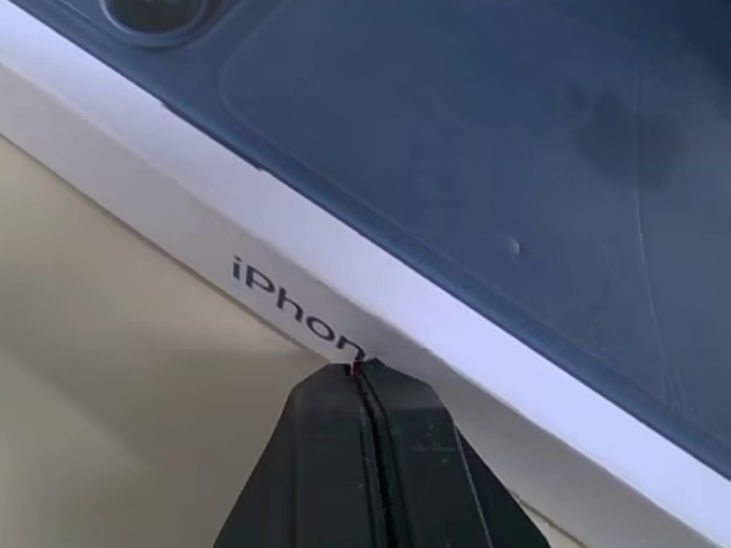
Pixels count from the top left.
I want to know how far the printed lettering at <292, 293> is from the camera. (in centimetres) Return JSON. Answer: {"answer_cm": 9.0}
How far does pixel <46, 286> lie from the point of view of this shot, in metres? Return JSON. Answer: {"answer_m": 0.103}
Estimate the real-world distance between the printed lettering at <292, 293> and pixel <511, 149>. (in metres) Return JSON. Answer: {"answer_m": 0.035}
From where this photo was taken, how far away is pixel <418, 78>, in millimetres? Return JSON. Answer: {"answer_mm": 98}
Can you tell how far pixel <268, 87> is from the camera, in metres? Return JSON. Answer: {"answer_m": 0.092}
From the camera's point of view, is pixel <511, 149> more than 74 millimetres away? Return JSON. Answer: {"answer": true}
